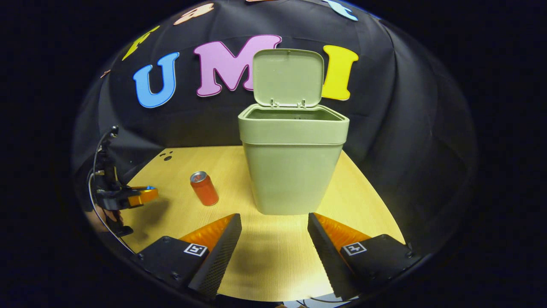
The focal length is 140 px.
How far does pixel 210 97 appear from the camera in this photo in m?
0.49

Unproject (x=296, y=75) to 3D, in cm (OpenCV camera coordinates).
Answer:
(6.3, -25.4, 30.5)

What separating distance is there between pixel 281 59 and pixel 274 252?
1.797ft

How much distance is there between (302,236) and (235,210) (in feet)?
0.69

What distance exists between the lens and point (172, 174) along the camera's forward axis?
0.51m

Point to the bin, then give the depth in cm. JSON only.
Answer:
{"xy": [292, 162], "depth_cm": 24.6}

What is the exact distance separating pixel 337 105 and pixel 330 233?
0.60 m

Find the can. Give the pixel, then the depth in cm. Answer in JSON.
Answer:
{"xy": [204, 188], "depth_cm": 34.3}

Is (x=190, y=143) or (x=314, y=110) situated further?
(x=190, y=143)

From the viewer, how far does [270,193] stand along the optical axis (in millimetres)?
302

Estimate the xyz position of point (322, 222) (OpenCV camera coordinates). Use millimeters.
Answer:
(49, 72, 117)

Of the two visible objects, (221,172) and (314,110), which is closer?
(314,110)

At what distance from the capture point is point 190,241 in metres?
0.07

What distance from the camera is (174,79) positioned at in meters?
0.38

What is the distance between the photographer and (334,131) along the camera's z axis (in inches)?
8.18

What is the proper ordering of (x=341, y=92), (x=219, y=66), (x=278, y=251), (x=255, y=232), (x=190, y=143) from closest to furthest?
(x=278, y=251), (x=255, y=232), (x=219, y=66), (x=341, y=92), (x=190, y=143)

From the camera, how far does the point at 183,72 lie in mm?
373

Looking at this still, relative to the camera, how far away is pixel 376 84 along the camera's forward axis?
1.343 feet

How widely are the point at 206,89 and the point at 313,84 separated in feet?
1.40
